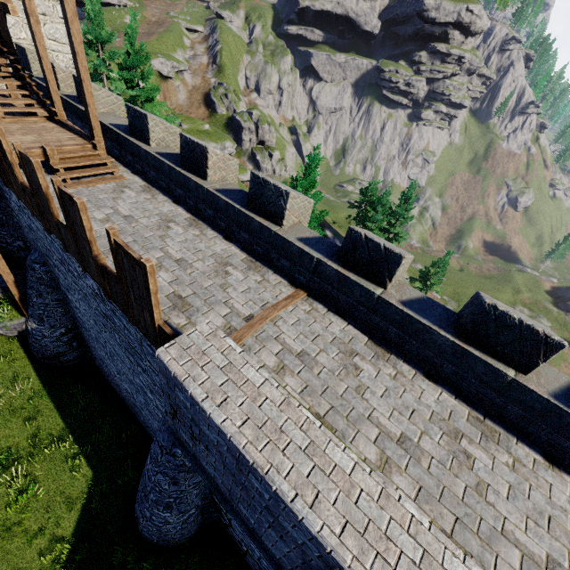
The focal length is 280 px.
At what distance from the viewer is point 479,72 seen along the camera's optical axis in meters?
76.1

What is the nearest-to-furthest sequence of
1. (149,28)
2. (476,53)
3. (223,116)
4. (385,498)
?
(385,498) < (223,116) < (149,28) < (476,53)

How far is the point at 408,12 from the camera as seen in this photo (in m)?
63.9

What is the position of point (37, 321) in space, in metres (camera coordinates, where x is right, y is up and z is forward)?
(-9.59, -1.43, 11.05)

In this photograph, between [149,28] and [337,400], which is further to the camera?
[149,28]

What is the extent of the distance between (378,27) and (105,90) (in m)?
81.8

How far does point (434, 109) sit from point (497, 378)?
90.6 meters

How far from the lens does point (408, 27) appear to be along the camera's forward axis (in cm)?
6594

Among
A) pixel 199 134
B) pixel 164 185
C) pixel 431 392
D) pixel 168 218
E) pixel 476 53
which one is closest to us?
pixel 431 392

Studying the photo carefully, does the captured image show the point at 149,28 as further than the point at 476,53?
No

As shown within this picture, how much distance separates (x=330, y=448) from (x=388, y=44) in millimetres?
96084

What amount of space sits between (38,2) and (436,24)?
80.2 meters

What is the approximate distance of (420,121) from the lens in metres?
75.7

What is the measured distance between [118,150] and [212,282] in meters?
7.66

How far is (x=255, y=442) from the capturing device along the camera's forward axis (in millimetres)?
3459

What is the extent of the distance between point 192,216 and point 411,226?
74.0 m

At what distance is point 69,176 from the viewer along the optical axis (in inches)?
346

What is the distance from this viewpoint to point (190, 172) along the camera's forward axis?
28.8ft

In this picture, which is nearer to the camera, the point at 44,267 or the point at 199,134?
the point at 44,267

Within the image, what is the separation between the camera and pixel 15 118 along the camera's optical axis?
10.0 m

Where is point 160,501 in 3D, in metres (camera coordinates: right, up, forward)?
(-3.28, -5.73, 7.53)

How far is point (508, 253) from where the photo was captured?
74.7 meters

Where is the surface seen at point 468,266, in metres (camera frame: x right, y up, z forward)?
(43.39, 4.33, 67.56)
